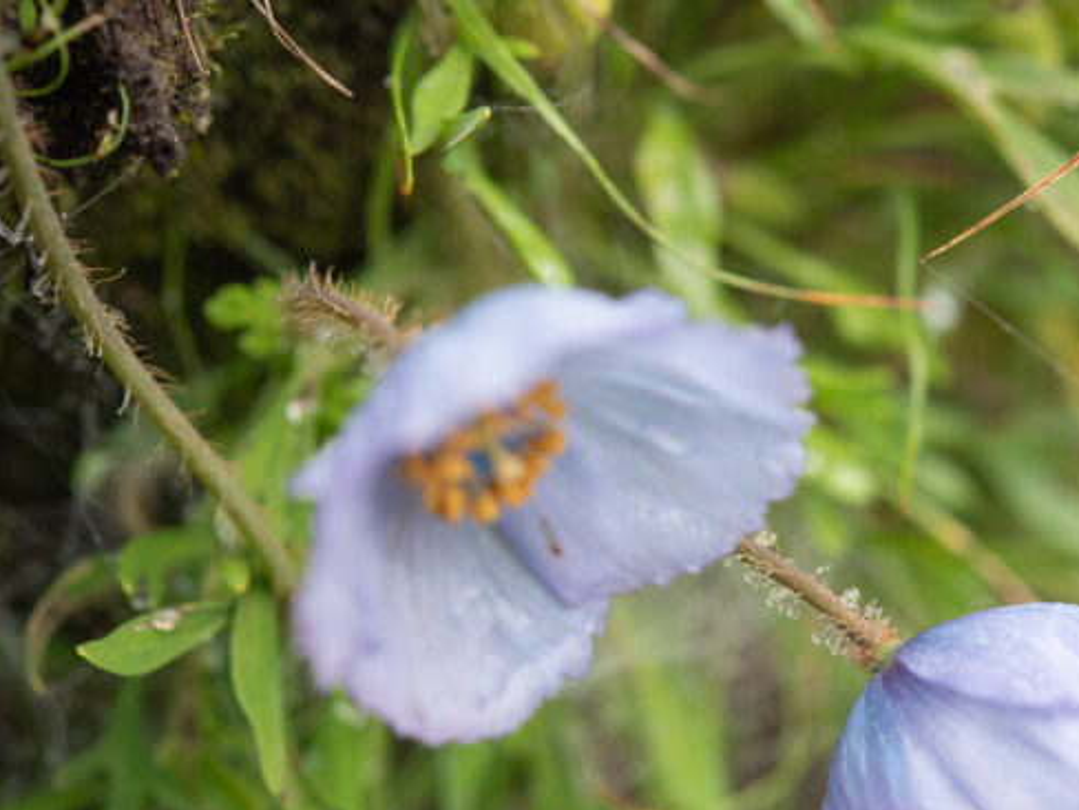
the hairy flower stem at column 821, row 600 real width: 0.1in
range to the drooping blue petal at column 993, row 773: 6.5in
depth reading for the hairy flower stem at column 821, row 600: 6.7in
